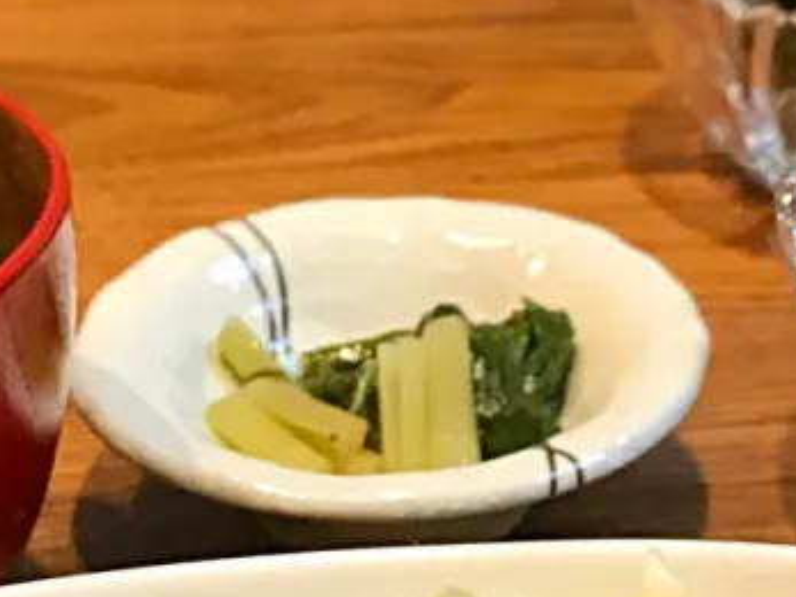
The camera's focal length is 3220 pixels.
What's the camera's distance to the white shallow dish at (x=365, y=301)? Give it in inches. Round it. 20 inches
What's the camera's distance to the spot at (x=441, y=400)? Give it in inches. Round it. 19 inches
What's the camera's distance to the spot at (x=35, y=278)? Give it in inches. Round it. 17 inches
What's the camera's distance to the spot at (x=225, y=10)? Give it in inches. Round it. 27 inches
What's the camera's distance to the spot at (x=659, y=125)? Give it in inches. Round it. 24 inches
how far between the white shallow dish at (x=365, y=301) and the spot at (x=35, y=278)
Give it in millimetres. 102 millimetres
